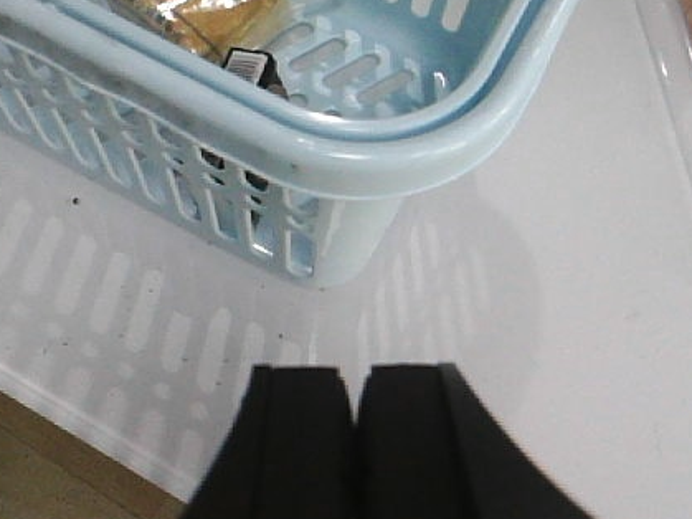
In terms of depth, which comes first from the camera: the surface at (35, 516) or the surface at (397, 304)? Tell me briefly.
The surface at (397, 304), it seems.
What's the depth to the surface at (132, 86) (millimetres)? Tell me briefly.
Around 236 millimeters.
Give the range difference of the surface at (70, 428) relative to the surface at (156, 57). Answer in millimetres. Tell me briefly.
138 millimeters more distance.
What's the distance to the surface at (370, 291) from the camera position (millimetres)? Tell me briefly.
It's about 411 millimeters away.
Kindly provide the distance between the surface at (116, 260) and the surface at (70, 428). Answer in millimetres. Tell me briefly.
About 82 millimeters apart.
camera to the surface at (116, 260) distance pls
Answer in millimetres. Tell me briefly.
404 millimeters or so.
